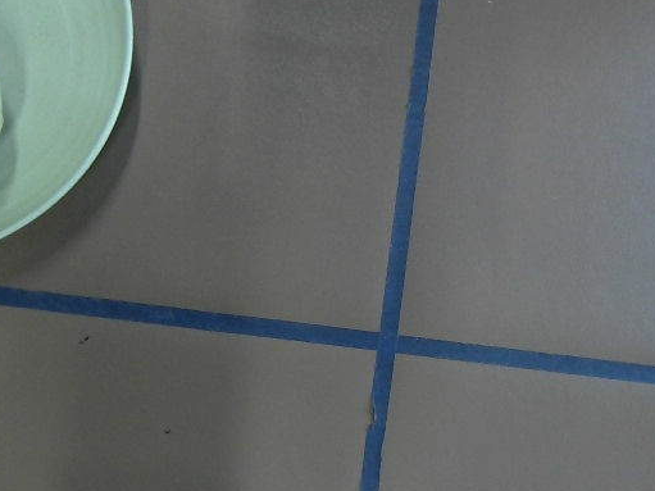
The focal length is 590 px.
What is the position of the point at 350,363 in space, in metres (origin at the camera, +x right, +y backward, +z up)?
(0.013, -0.319, -0.064)

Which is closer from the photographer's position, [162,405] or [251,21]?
[162,405]

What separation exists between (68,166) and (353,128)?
14.9cm

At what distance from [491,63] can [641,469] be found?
0.795 feet

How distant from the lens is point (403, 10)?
338 millimetres

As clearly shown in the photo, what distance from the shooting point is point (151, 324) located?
31.5cm

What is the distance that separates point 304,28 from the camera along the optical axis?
1.096ft

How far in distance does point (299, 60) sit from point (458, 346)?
18.1cm

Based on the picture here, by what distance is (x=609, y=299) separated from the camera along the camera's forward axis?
0.330m

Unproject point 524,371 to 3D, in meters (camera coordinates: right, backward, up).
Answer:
(0.109, -0.324, -0.069)

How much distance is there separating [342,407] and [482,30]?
0.737 feet

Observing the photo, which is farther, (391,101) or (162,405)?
(391,101)

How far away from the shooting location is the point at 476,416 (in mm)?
320

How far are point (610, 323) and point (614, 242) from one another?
4.6 centimetres

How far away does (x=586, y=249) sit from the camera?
1.089 ft

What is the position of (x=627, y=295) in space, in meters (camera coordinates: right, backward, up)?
(0.169, -0.331, -0.028)

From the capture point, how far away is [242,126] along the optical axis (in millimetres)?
327

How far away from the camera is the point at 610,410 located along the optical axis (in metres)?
0.325

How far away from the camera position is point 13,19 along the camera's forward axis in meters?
0.319

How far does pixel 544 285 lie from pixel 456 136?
0.096 m
